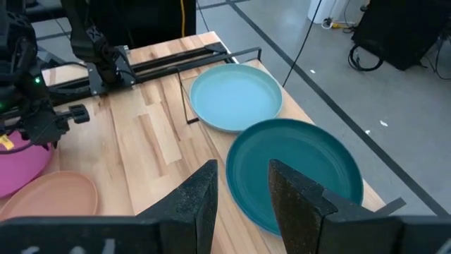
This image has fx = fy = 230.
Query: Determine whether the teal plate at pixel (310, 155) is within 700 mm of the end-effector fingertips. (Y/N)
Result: Y
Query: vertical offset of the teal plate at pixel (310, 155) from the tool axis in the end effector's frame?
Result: down: 117 mm
